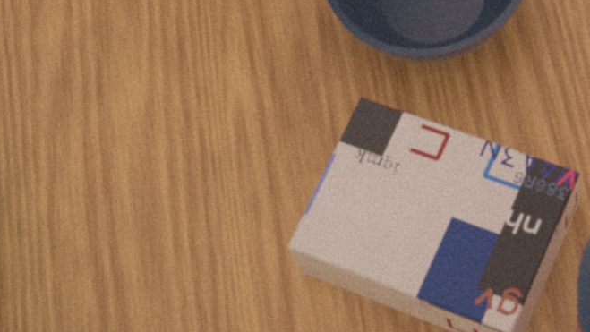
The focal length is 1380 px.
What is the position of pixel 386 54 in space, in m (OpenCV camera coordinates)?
(0.035, -0.042, 0.523)

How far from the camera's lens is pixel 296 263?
51.3 cm

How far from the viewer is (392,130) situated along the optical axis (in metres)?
0.51

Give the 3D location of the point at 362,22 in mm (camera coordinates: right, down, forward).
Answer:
(26, -56, 545)

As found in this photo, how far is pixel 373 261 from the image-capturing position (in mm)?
488

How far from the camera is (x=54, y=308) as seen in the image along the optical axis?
0.54m

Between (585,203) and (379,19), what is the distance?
112 mm

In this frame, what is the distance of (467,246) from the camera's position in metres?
0.48

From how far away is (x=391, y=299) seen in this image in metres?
0.50

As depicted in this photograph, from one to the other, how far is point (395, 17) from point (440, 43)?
2.2 centimetres

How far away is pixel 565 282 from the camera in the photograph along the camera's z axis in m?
0.50

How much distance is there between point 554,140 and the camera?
0.52m

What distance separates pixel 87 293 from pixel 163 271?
3.1 centimetres

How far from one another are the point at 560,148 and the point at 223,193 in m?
0.13

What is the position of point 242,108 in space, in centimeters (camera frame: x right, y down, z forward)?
(-2.1, -2.3, 55.5)

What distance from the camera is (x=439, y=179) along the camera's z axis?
496mm
